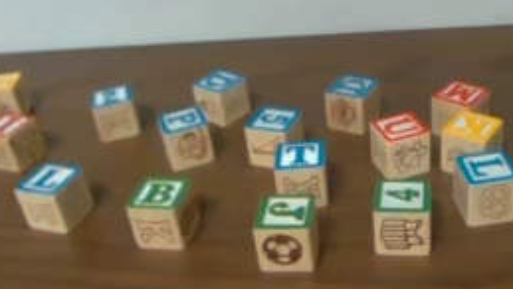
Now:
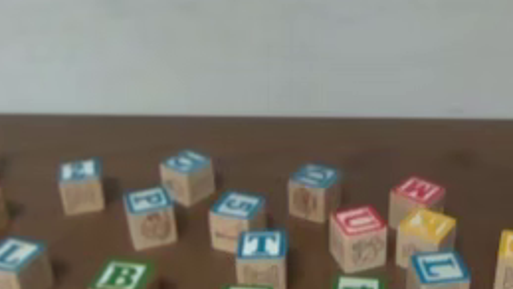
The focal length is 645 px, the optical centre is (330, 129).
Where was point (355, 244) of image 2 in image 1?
[397, 150]
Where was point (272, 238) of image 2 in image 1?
[310, 148]
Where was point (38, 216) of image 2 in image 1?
[75, 144]
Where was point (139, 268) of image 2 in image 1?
[177, 184]
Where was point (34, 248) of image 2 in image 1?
[71, 171]
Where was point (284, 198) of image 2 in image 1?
[321, 112]
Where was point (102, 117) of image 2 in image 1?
[133, 47]
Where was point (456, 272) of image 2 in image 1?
[505, 171]
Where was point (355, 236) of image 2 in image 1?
[397, 142]
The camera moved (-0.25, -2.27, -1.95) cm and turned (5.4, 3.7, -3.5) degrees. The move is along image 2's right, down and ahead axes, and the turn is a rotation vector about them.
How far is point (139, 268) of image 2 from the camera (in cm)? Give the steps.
In image 1: (177, 184)
Lens distortion: small
Corrected for the turn = (177, 184) rotated by (-5.4, -3.7, 3.5) degrees = (125, 236)
Disparity in y = 236 - 268 = -32 px
Pixels from centre = 236 - 129 = 107 px
Depth = (focal length · move down - pixels from centre · move ahead) / disparity = (645 · (-2.27) - 107 · (-1.95)) / (-32) = (-1464.15 - (-208.65)) / (-32) = -1255.5 / (-32) = 39.2 cm
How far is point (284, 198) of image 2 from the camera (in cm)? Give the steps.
In image 1: (321, 112)
Lens distortion: small
Corrected for the turn = (321, 112) rotated by (-5.4, -3.7, 3.5) degrees = (278, 171)
Disparity in y = 171 - 198 = -27 px
Pixels from centre = 171 - 129 = 42 px
Depth = (focal length · move down - pixels from centre · move ahead) / disparity = (645 · (-2.27) - 42 · (-1.95)) / (-27) = (-1464.15 - (-81.9)) / (-27) = -1382.25 / (-27) = 51.2 cm
